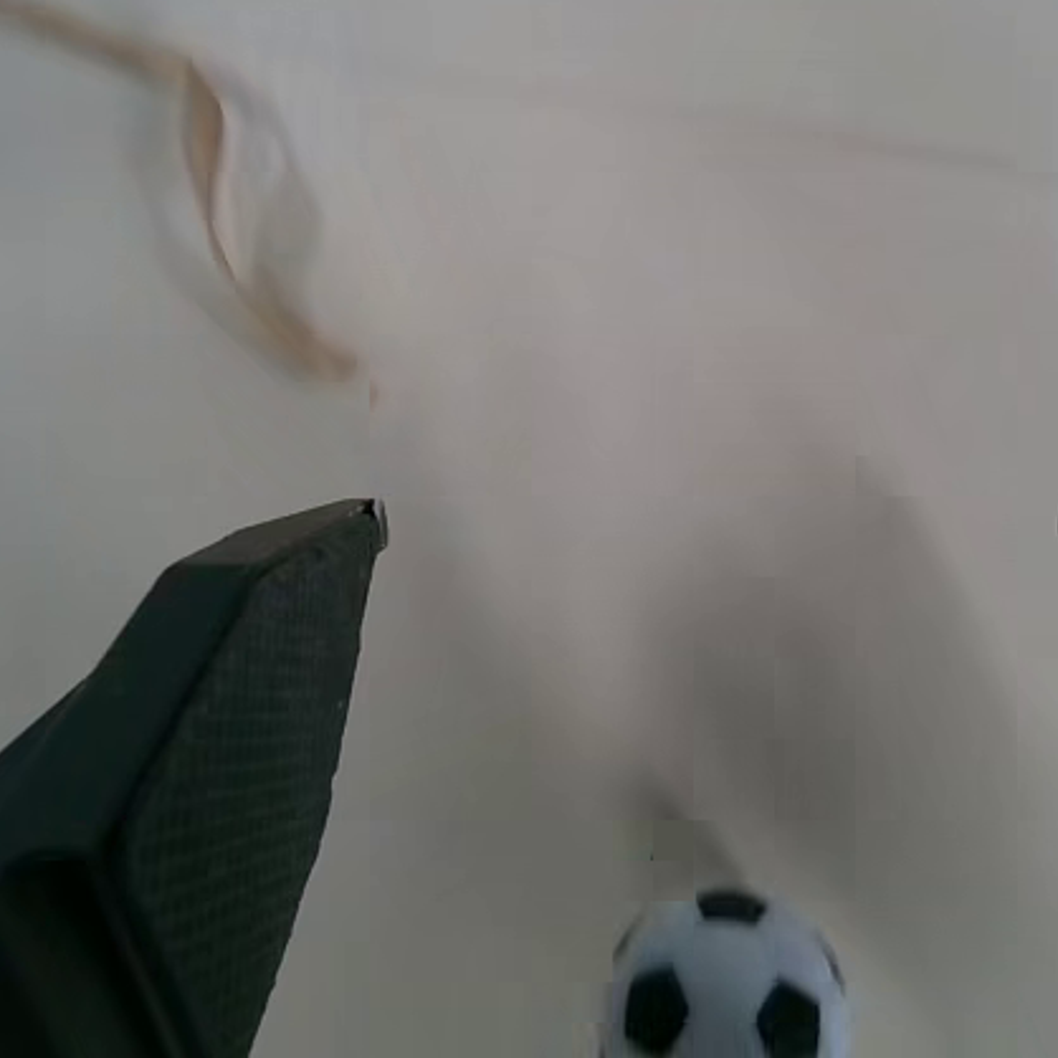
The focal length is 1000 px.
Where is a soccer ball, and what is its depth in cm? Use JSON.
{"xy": [730, 978], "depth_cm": 8.8}
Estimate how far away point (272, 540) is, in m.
0.08
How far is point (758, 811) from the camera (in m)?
0.12
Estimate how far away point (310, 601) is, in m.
0.08
